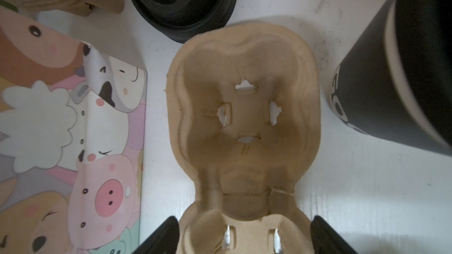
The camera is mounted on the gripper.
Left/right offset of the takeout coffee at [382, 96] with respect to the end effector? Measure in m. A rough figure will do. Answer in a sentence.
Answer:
The lateral offset of the takeout coffee at [382, 96] from the gripper fingertips is 0.05 meters to the right.
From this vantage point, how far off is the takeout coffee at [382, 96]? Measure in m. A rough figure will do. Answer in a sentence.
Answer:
In this image, the depth of the takeout coffee at [382, 96] is roughly 0.06 meters.
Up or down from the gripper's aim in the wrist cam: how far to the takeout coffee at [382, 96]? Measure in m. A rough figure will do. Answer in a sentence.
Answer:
For the arm to point straight at the takeout coffee at [382, 96], its up/down shift in the gripper's own frame is 0.07 meters up.
